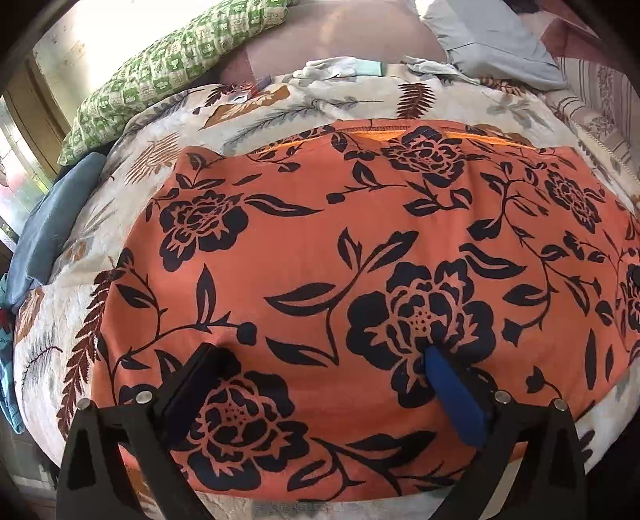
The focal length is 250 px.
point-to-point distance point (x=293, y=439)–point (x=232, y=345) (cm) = 5.0
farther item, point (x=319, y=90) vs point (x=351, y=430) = point (x=319, y=90)
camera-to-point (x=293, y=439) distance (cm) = 8.2
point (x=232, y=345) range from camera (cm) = 10.6
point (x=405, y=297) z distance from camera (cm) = 10.6
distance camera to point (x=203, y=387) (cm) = 8.5
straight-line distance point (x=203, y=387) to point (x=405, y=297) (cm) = 9.6
